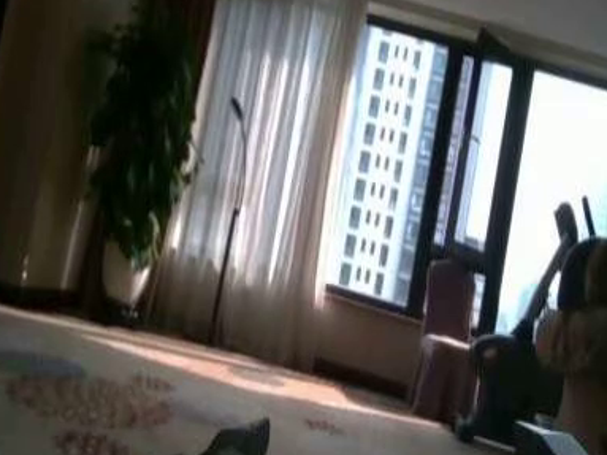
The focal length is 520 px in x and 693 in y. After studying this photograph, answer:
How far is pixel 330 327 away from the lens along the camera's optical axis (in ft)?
13.459

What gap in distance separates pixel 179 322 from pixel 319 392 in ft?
4.621

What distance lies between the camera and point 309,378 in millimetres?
3682

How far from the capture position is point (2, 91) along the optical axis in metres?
3.511

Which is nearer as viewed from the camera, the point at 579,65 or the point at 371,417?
the point at 371,417

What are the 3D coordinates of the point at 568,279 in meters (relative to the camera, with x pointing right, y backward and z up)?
(1.181, -2.161, -0.174)

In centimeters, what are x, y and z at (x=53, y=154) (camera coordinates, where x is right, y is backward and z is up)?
(-159.4, -353.0, 34.3)

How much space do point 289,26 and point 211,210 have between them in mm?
1304

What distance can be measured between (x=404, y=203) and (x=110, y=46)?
7.677ft

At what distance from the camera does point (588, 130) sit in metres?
4.099

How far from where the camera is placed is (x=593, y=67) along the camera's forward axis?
4021 mm

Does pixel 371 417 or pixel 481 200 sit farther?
pixel 481 200

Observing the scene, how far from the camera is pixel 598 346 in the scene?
1568mm

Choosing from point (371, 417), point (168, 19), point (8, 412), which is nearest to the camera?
point (8, 412)

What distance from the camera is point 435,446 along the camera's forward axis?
8.652 feet

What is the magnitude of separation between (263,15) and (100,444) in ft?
10.949

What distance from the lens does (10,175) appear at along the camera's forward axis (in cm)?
346.2

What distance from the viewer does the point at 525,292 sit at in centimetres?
402.1

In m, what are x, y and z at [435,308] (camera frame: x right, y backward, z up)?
(1.029, -3.904, -0.476)

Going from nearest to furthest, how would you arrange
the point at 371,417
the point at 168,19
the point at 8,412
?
the point at 8,412 < the point at 371,417 < the point at 168,19

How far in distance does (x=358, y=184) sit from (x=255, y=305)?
1.136 m

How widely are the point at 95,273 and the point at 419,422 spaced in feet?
8.165
